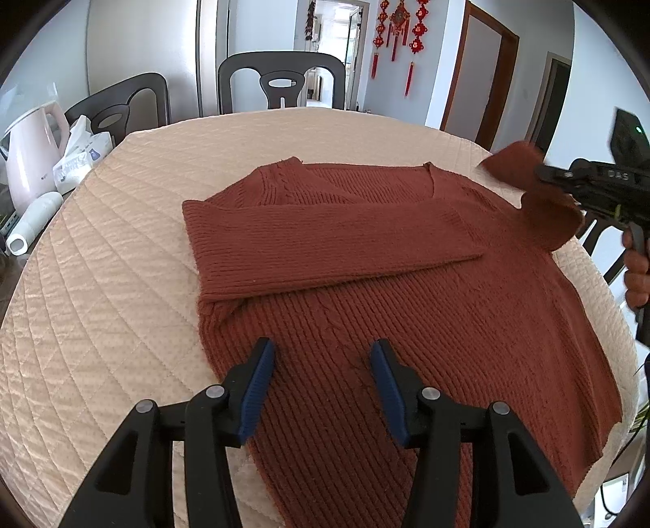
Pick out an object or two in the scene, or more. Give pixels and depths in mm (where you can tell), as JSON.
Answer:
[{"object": "tissue pack", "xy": [79, 158]}, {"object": "pink kettle", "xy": [28, 163]}, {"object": "quilted beige table cover", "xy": [121, 284], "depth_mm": 142}, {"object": "white roll", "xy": [32, 223]}, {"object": "lifted sleeve", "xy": [524, 178]}, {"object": "rust-red knit sweater", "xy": [365, 292], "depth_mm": 146}]

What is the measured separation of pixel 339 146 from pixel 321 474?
1.217 ft

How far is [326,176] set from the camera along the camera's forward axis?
0.241m

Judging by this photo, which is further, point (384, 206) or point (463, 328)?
point (384, 206)

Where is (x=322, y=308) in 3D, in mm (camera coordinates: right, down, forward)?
(0, 16, 135)

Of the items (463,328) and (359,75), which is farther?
(359,75)

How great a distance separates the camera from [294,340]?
0.400 feet

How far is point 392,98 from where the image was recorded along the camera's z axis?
216.5 cm

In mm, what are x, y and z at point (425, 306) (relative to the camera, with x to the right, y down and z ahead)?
(63, 17, 142)

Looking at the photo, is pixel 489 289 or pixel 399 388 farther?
pixel 489 289

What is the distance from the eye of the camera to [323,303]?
13.7 cm

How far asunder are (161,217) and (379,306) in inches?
8.02

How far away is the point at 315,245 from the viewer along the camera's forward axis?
0.546ft

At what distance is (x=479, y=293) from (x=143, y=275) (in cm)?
24.3

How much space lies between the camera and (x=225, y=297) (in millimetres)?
127

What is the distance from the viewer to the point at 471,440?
6.2 centimetres

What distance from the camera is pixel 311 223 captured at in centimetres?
18.2

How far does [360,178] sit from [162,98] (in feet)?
2.161
